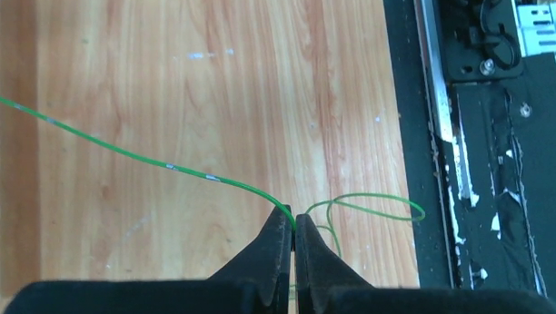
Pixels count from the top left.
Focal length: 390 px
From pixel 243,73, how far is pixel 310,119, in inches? ~2.9in
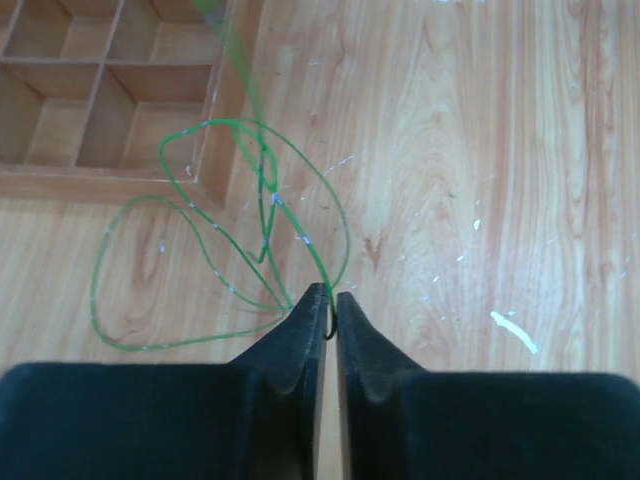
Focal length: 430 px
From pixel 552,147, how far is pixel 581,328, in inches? ~4.9in
